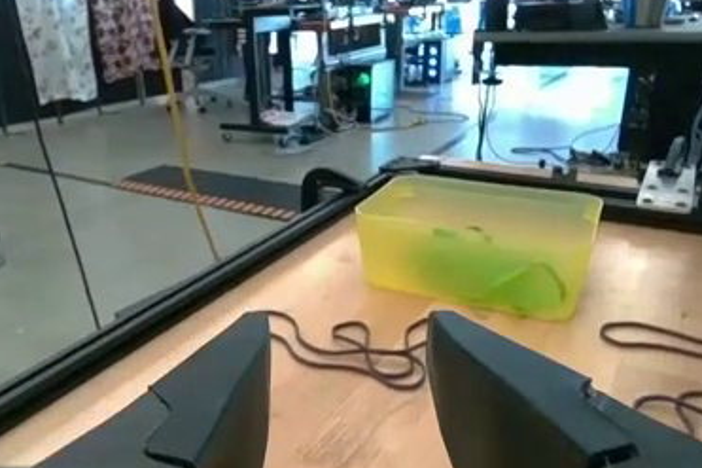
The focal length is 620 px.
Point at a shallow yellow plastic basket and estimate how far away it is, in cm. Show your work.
Pixel: (483, 245)
Opposite edges: (358, 230), (587, 259)
Span in pixels = √((587 - 358)² + (259 - 230)²) = 231 px
Physical span ≈ 17.4 cm
Depth = focal length · physical span / span in pixels = 620 · 17.4 / 231 = 46.7 cm
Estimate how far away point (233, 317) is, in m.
0.488
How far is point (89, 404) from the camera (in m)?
0.389
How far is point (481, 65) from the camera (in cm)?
129.8
